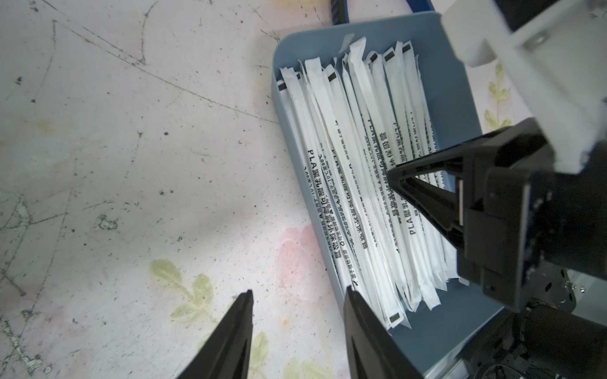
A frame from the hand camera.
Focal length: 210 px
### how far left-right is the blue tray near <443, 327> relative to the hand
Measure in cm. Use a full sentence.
The left/right gap between the gripper fingers and the blue tray near <443, 327> measures 13.4 cm right.

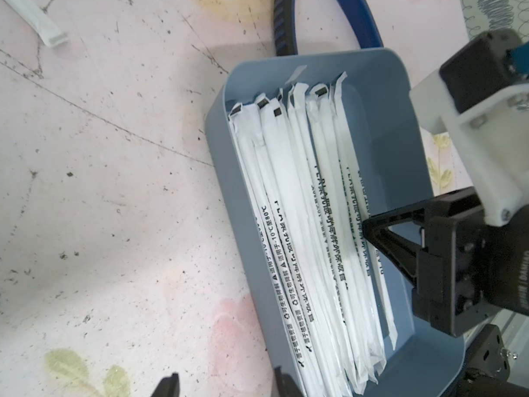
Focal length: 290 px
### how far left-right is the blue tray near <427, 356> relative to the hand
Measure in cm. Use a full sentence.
The left/right gap between the gripper fingers and the blue tray near <427, 356> measures 18.9 cm right.

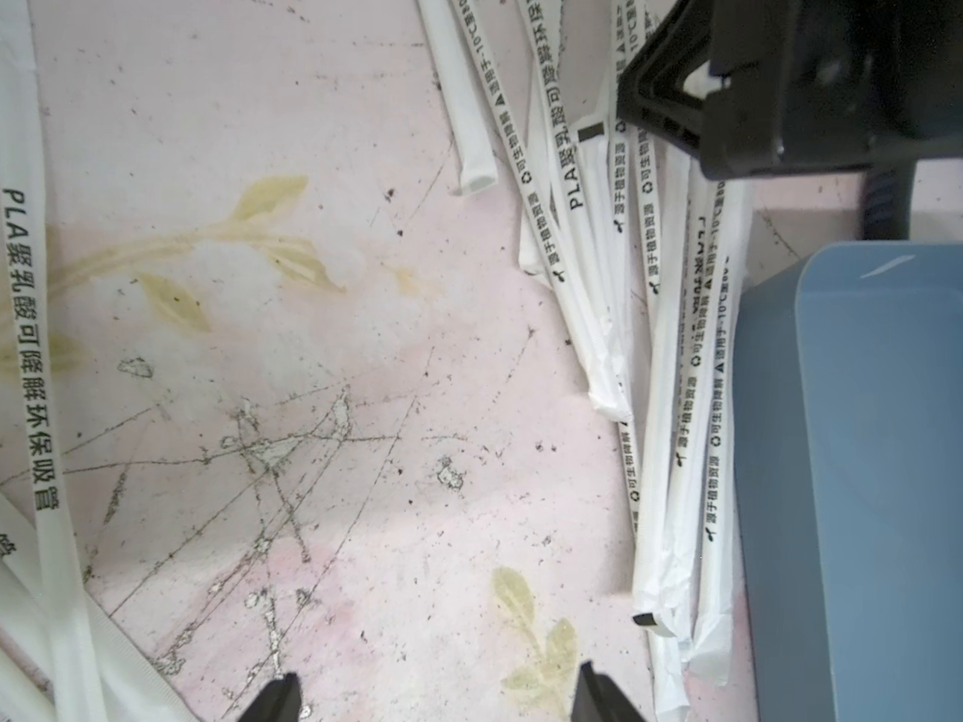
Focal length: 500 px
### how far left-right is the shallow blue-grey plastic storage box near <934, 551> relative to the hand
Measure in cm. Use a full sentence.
The left/right gap between the gripper fingers and the shallow blue-grey plastic storage box near <934, 551> measures 24.6 cm right.

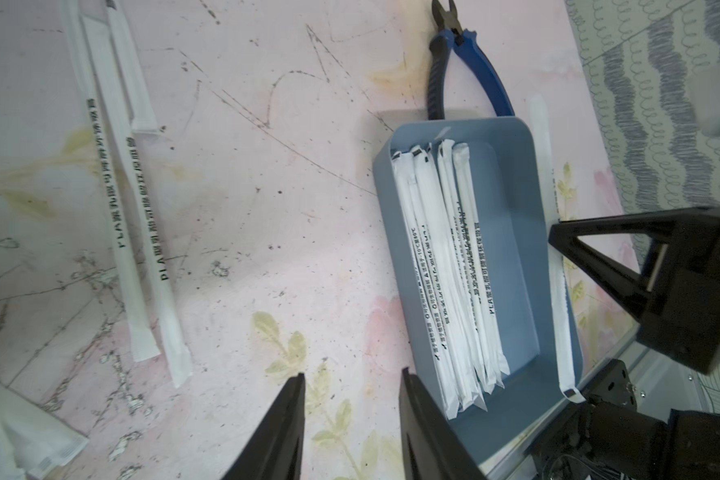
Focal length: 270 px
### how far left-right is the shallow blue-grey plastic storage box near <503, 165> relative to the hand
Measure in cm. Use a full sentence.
The left/right gap between the gripper fingers and the shallow blue-grey plastic storage box near <503, 165> measures 17.3 cm right.

